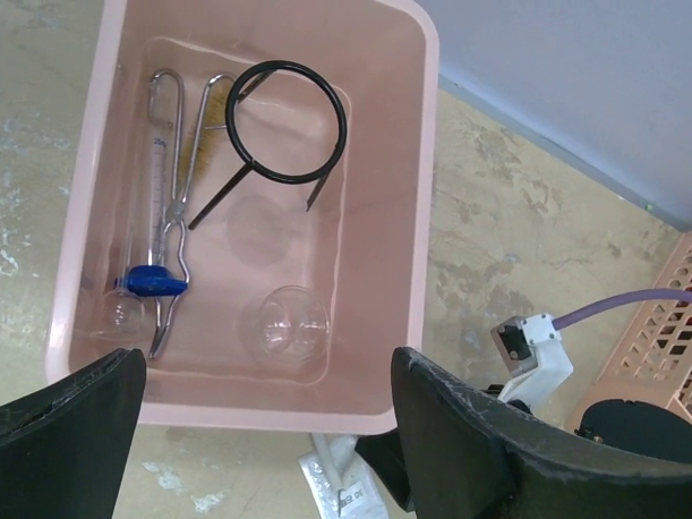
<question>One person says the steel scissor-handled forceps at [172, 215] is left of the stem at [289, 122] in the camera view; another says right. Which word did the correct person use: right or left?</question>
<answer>left</answer>
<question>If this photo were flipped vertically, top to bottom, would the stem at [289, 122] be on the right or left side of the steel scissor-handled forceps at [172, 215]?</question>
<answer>right</answer>
